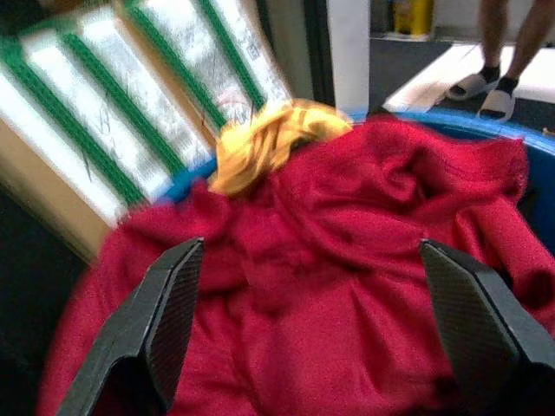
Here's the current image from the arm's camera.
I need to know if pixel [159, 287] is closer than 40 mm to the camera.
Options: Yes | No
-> No
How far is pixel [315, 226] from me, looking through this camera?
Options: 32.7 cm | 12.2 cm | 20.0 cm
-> 20.0 cm
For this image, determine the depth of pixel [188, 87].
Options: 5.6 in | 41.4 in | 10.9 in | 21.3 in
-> 10.9 in
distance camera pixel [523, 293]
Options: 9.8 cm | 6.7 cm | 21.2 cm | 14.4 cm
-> 14.4 cm
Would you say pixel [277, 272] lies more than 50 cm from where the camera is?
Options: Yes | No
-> No
